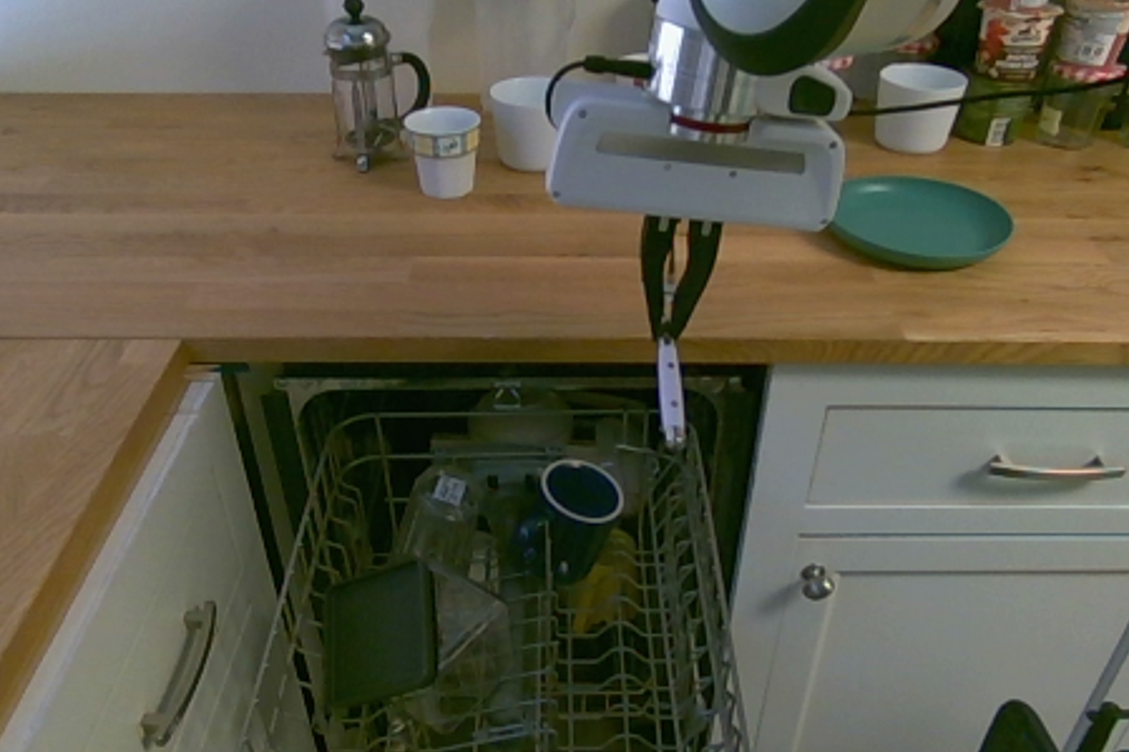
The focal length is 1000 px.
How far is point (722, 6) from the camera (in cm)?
48.9
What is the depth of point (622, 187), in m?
0.674
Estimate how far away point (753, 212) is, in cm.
68.5
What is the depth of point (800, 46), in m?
0.487
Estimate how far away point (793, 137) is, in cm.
64.9
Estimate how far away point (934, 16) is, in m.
0.551
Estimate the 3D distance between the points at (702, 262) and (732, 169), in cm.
7.1
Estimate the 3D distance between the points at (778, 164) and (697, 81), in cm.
9.0
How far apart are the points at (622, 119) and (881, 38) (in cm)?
17.4
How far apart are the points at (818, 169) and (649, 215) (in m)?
0.116
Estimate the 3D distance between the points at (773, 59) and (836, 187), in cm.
19.4
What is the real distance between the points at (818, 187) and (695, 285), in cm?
10.7
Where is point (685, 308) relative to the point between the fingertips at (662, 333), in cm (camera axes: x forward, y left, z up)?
-2.3, -1.4, 1.6
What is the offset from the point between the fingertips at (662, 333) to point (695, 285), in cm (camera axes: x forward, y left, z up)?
-3.3, -2.0, 3.1
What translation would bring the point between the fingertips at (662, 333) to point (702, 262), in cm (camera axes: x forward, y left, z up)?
-4.2, -2.4, 4.6
